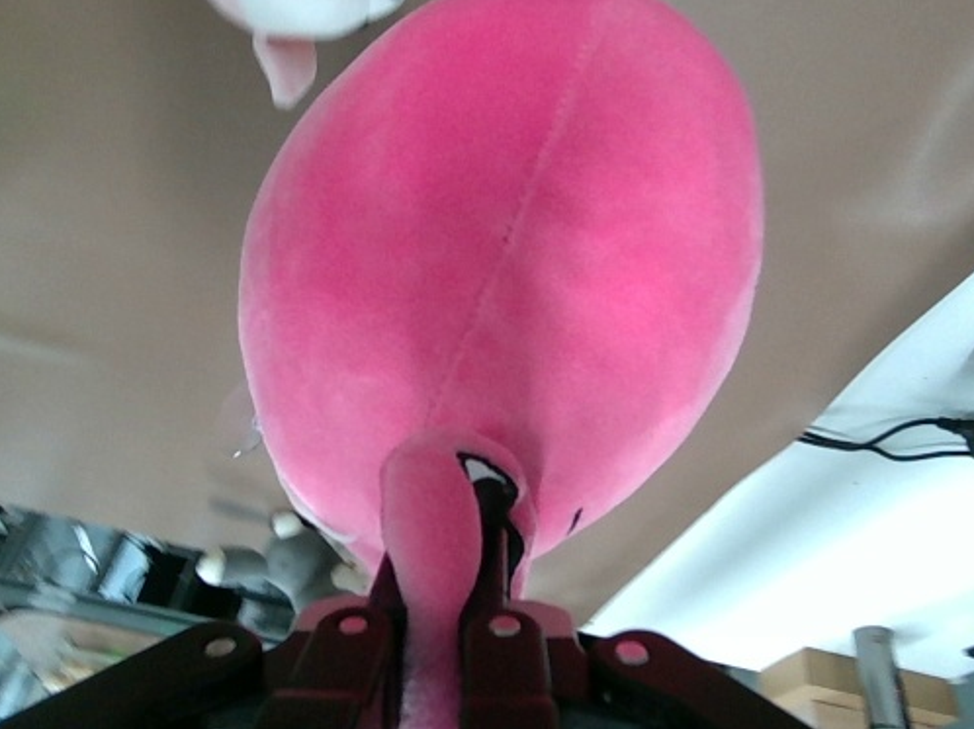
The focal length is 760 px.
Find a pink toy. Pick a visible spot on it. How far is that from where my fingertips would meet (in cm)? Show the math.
Where the fingertips would meet: at (446, 603), depth ≈ 16.4 cm
Pink toy: at (503, 235), depth ≈ 17.2 cm
Forward = object depth - fingertip depth = 17.2 - 16.4 = 0.8 cm
Right of the fingertips ≈ 1.2 cm
Down from the fingertips ≈ -8.1 cm
Total distance = √(forward² + right² + down²) = √(0.8² + 1.2² + (-8.1)²) = 8.2 cm
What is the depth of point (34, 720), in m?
0.10
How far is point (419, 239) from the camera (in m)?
0.17
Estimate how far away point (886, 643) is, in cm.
123.3
